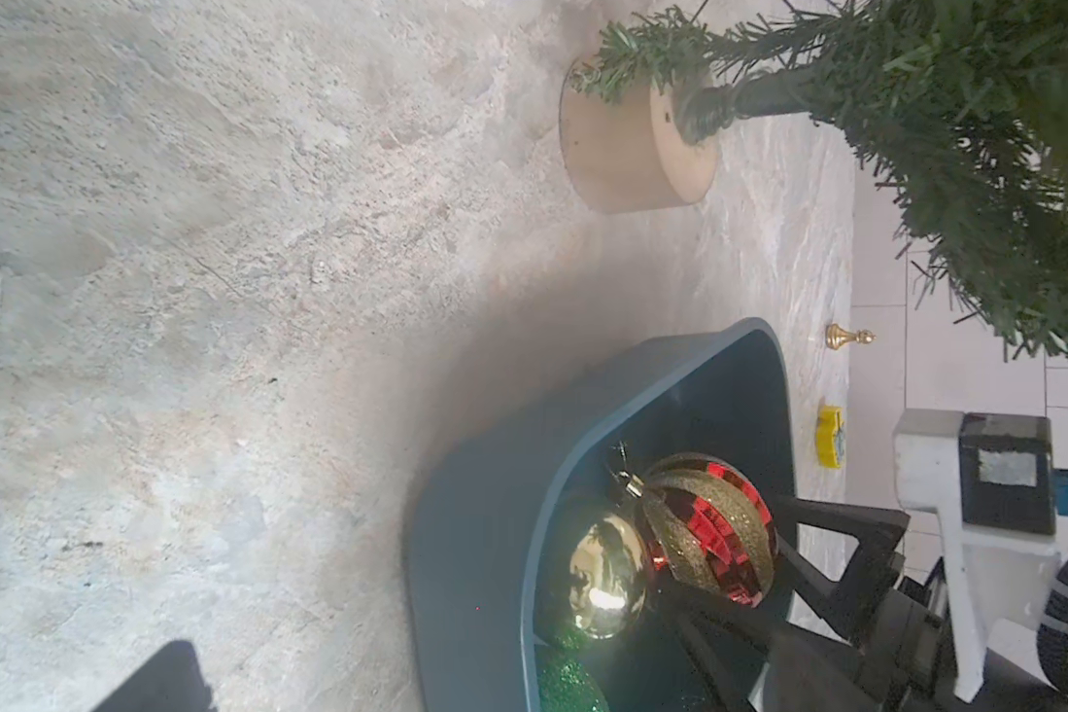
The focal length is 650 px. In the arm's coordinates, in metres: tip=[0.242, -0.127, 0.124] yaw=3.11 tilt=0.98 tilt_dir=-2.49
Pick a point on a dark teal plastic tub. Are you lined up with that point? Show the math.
Dark teal plastic tub: pixel (472, 578)
Where the gripper would land if lowered vertically: (157, 523)
Error right in the image ≈ 0.079 m
Error up in the image ≈ -0.025 m
Image right, in the arm's axes = (cos(yaw), sin(yaw)) = (cos(3.11), sin(3.11)) = (-1.000, 0.032)
Image up, in the arm's axes = (-sin(yaw), cos(yaw)) = (-0.032, -1.000)
Move = error right × image right + error up × image up = 0.079 × (-1.000, 0.032) + (-0.025) × (-0.032, -1.000) = (-0.078, 0.028) m
Target = tip + move = (0.242, -0.127) + (-0.078, 0.028) = (0.164, -0.099) m
Length of the move = √((-0.078)² + 0.028²) = 0.083 m
Lined up (within 0.02 m)? 0.083 ≥ 0.02, so no
